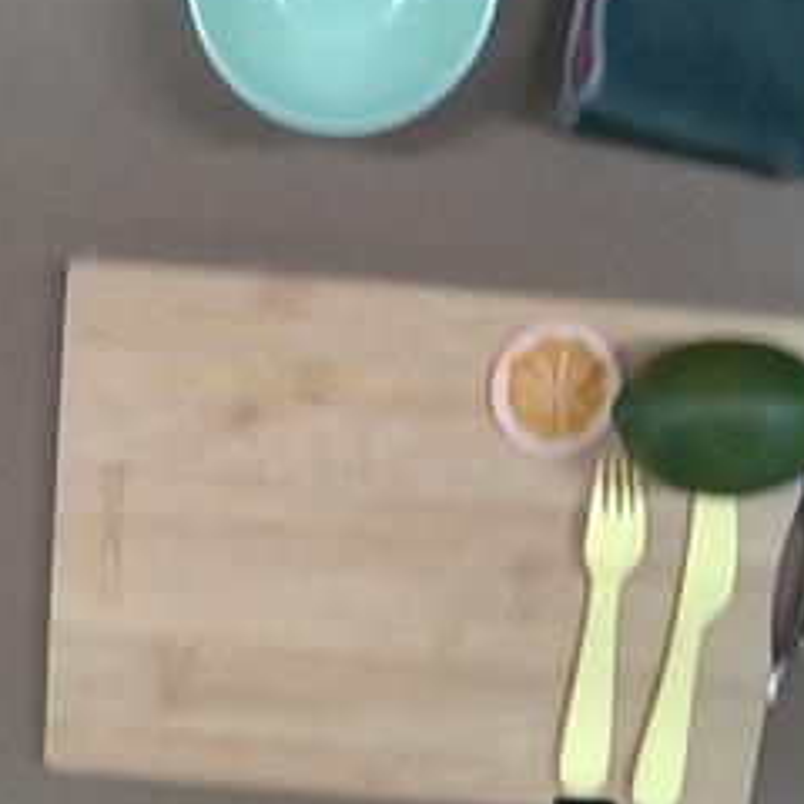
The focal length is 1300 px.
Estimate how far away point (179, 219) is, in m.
0.57
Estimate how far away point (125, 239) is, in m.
0.57
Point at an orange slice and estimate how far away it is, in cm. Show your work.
Pixel: (551, 386)
Endpoints: (554, 323), (554, 453)
Size in the image = 453 - 323 = 130 px
Real size ≈ 5.7 cm
Depth = focal length · real size / size in the image = 1300 · 5.7 / 130 = 57.0 cm
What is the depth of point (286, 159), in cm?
56.1
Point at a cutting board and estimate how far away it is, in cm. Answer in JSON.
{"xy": [319, 584], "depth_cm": 58.1}
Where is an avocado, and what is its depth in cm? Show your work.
Pixel: (721, 417)
Endpoints: (726, 340), (726, 494)
Size in the image = 494 - 340 = 154 px
Real size ≈ 6.1 cm
Depth = focal length · real size / size in the image = 1300 · 6.1 / 154 = 51.5 cm
